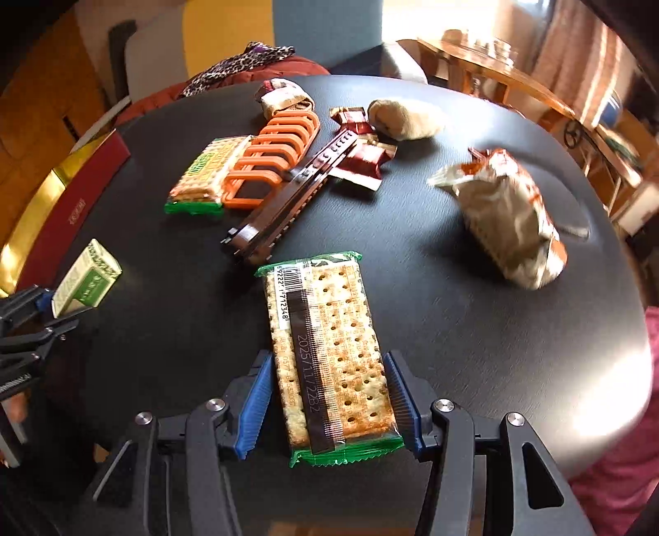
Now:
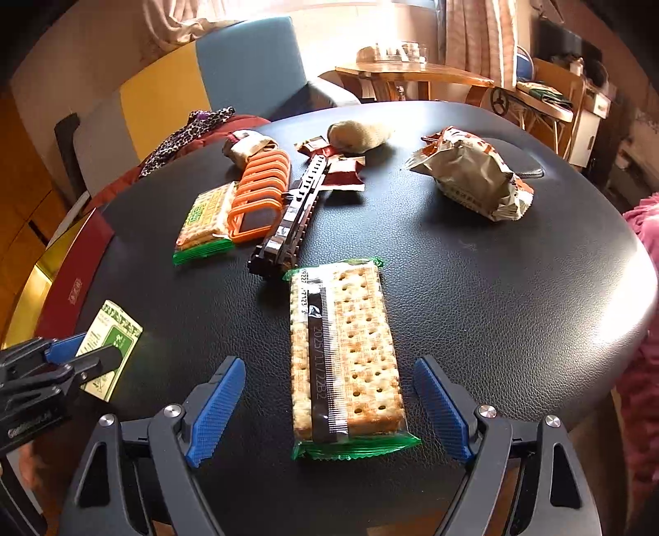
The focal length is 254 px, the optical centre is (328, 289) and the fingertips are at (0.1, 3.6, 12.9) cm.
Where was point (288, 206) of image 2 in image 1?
[283, 187]
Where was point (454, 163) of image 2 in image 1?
[487, 199]
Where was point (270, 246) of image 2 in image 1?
[244, 233]
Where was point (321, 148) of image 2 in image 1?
[355, 122]
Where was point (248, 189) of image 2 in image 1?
[257, 151]
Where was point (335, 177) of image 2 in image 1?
[352, 163]
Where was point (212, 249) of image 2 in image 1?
[201, 209]
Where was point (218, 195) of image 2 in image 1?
[229, 148]
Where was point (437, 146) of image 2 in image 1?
[479, 168]
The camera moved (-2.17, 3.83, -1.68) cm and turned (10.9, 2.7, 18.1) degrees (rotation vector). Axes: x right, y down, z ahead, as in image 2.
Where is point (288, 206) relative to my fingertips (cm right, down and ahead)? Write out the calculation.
In image 1: (283, 187)
Lens distortion: small
With the camera's turn undone = (283, 187) rotated by (-10.9, -2.7, -18.1) degrees = (252, 258)
Parallax in y = 258 - 206 = 52 px
Pixels from centre = 258 - 289 = -31 px
Depth = (focal length * move down - pixels from centre * move ahead) / parallax = (254 * 3.83 - (-31) * (-1.68)) / 52 = (972.82 - 52.08) / 52 = 920.74 / 52 = 17.7 cm
Right of the camera ≈ -3.0 cm
Down from the camera ≈ -6.0 cm
From the fingertips = (right, down, depth) - fingertips = (-3.0, -6.0, 17.7) - (0.1, 3.6, 12.9) = (-3.1, -9.6, 4.8) cm
Between the fingers? no
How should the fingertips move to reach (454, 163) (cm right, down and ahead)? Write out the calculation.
In image 1: (487, 199)
Lens distortion: significant, but it mostly cancels in the depth
With the camera's turn undone = (487, 199) rotated by (-10.9, -2.7, -18.1) degrees = (437, 213)
Parallax in y = 213 - 163 = 50 px
Pixels from centre = 213 - 289 = -76 px
Depth = (focal length * move down - pixels from centre * move ahead) / parallax = (254 * 3.83 - (-76) * (-1.68)) / 50 = (972.82 - 127.68) / 50 = 845.14 / 50 = 16.9 cm
Right of the camera ≈ 10.2 cm
Down from the camera ≈ -10.2 cm
From the fingertips = (right, down, depth) - fingertips = (10.2, -10.2, 16.9) - (0.1, 3.6, 12.9) = (10.1, -13.8, 4.0) cm
Between the fingers? no
